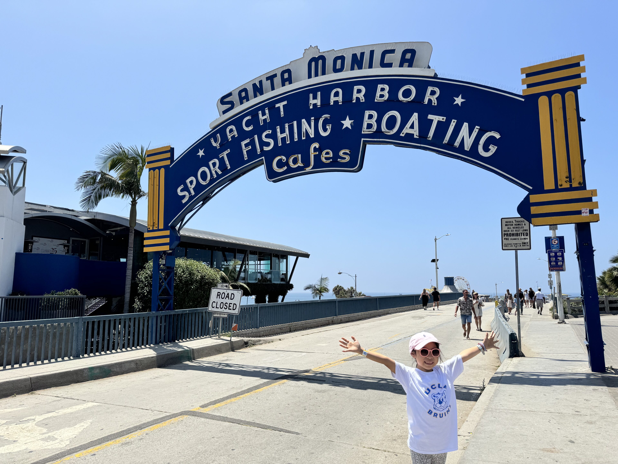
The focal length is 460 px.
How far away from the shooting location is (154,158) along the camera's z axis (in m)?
15.6

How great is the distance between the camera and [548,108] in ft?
32.5

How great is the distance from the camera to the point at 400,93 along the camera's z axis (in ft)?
37.6

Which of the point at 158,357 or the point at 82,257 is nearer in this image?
the point at 158,357

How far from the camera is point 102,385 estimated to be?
354 inches

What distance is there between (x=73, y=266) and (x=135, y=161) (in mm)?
6231

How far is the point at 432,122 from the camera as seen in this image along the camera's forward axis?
11031 mm

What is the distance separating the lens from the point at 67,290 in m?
19.9

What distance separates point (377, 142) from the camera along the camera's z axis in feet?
38.6

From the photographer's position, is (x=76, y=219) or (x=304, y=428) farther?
(x=76, y=219)

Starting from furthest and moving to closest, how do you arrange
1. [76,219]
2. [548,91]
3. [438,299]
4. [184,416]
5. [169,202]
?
[438,299]
[76,219]
[169,202]
[548,91]
[184,416]

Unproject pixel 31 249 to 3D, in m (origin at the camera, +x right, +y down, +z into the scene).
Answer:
(-14.44, 0.89, 23.70)

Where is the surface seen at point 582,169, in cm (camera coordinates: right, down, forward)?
(574, -130, 955)

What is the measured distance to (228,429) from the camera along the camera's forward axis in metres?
5.86

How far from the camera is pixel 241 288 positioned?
93.9 ft

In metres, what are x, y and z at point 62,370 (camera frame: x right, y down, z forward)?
(-4.96, 2.79, 9.17)

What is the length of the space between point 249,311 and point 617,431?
12708 millimetres

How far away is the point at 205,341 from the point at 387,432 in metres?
9.12

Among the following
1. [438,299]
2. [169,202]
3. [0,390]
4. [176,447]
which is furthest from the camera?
[438,299]

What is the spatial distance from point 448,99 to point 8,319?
55.4 ft

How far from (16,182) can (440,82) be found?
18497 millimetres

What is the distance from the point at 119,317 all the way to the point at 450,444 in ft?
34.8

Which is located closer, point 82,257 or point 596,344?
point 596,344
